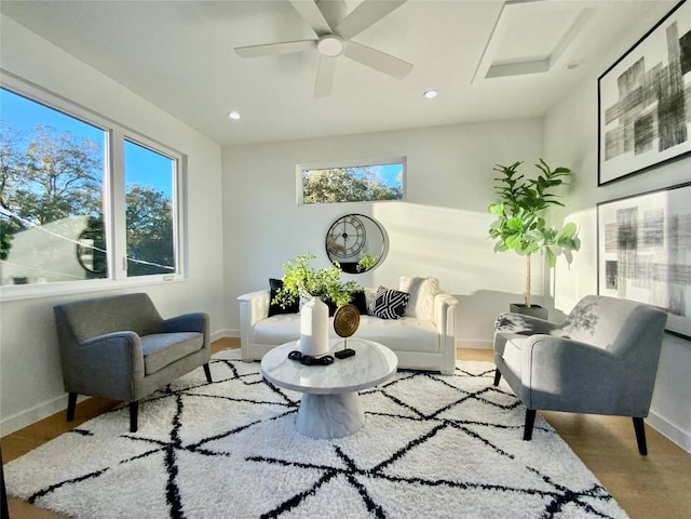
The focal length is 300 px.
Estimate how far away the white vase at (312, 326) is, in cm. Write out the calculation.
Endpoints: (314, 296), (314, 356)
Physical span ≈ 38.9 cm
Span in pixels = 356 − 296 = 60 px
Depth = focal length × physical span ÷ span in pixels = 300 × 38.9 ÷ 60 = 194.5 cm
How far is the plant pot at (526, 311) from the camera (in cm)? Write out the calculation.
Endpoints: (509, 305), (548, 313)
Physical span ≈ 38.8 cm
Span in pixels = √((548 − 509)² + (313 − 305)²) = 40 px
Depth = focal length × physical span ÷ span in pixels = 300 × 38.8 ÷ 40 = 291.0 cm
